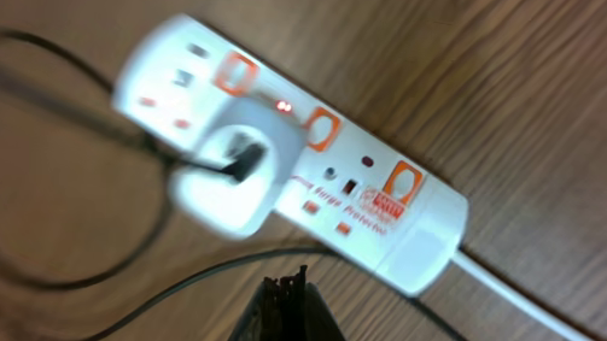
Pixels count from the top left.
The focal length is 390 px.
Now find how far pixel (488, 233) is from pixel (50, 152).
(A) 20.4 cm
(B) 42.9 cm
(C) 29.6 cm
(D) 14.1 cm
C
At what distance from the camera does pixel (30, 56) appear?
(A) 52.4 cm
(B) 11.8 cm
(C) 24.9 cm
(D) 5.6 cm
C
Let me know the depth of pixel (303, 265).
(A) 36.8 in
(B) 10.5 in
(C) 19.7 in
B
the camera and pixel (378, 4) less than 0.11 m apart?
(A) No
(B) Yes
A
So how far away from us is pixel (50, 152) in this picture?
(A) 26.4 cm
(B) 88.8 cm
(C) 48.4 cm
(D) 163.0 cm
A
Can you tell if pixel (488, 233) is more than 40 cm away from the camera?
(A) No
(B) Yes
A
